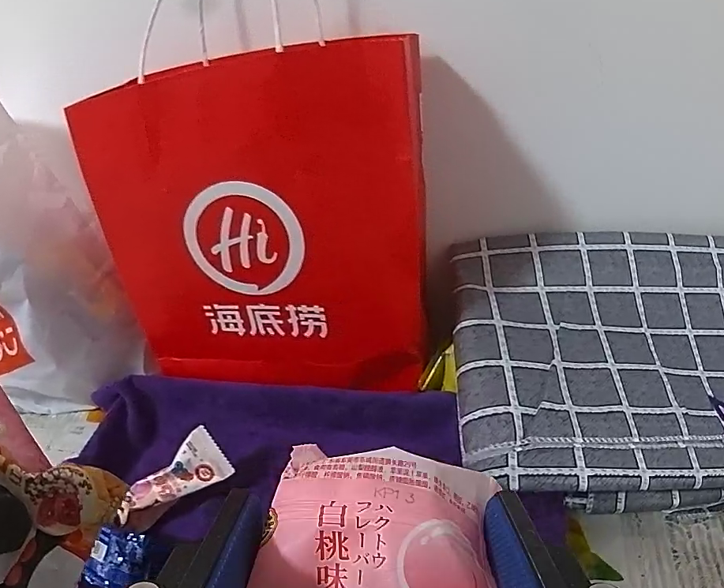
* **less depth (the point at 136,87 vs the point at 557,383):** the point at 136,87
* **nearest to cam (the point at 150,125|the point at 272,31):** the point at 150,125
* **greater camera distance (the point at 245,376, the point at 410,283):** the point at 245,376
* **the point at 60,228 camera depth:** 348 millimetres
